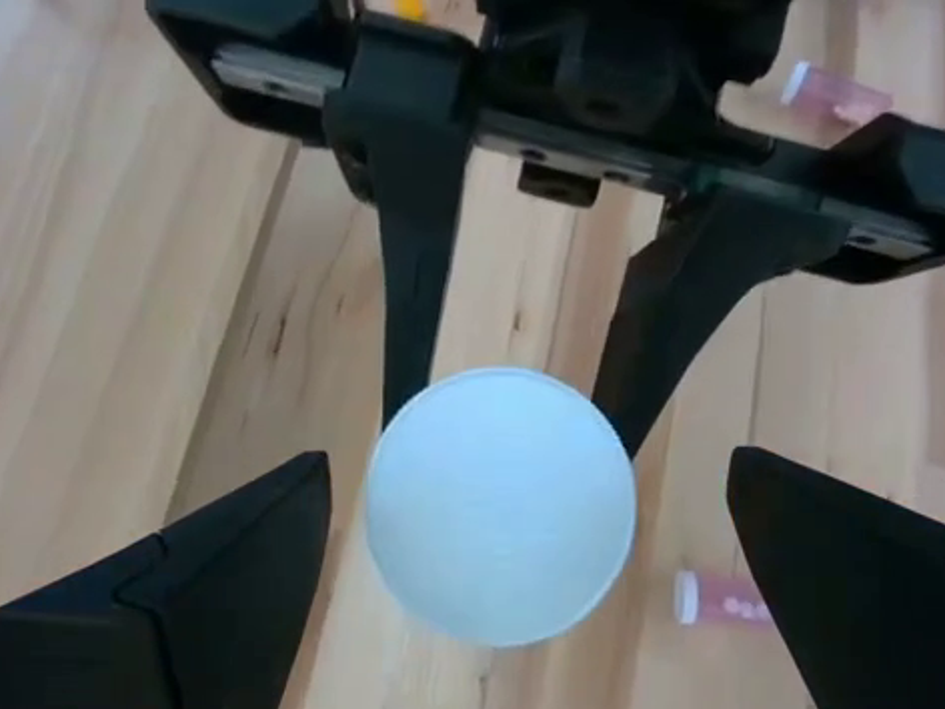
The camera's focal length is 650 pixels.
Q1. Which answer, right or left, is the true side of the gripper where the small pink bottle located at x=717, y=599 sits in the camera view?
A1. Right

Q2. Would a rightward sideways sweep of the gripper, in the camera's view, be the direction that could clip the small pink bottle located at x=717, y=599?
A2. Yes

